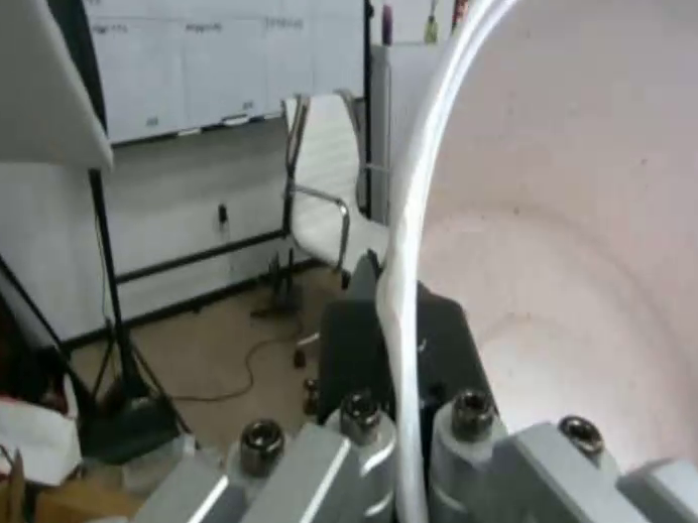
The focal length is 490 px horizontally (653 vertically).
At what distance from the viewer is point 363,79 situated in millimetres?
3241

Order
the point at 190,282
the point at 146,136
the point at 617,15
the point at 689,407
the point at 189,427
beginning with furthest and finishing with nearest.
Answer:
the point at 190,282, the point at 146,136, the point at 189,427, the point at 689,407, the point at 617,15

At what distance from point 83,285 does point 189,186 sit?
26.88 inches

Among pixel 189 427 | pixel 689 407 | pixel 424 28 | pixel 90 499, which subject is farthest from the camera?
pixel 424 28

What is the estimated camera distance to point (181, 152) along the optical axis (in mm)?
2697

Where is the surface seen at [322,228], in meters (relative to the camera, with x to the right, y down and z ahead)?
(-0.120, -0.111, 2.175)

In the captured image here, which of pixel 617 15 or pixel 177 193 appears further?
pixel 177 193

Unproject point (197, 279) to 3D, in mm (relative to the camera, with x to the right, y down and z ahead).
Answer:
(-895, 79, 2862)

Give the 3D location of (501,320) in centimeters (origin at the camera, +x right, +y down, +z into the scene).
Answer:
(7.0, 2.1, 22.6)

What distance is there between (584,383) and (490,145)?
0.309 feet

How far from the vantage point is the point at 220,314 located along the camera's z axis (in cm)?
284.6

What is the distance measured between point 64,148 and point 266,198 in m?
1.748

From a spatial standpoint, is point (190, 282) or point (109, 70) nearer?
point (109, 70)

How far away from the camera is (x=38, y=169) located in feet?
7.536

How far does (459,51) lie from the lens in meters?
0.142

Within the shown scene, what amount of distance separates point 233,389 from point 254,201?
106.5 cm

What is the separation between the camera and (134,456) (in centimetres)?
173.0

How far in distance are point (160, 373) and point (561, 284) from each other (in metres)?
2.402

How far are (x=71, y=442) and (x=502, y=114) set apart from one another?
175.8cm

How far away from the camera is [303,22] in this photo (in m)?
2.875

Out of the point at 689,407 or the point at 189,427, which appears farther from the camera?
the point at 189,427

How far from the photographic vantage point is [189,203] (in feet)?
9.135

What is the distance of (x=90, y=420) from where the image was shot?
6.123ft
